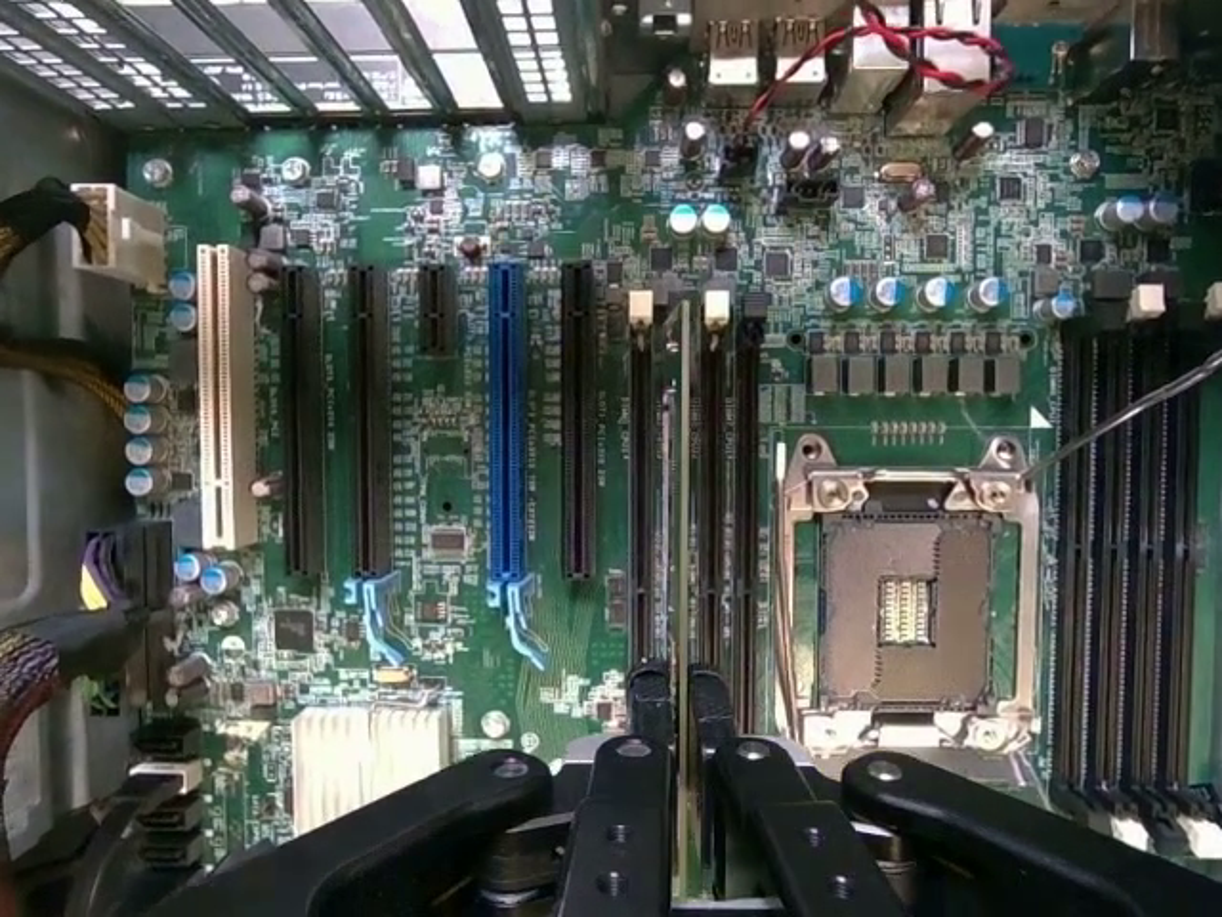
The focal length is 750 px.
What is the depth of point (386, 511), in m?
0.221
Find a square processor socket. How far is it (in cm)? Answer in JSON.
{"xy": [905, 577], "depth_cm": 21.8}
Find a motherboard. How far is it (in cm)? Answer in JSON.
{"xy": [510, 415], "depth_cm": 21.5}
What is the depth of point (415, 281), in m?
0.220
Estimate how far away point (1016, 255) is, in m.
0.214
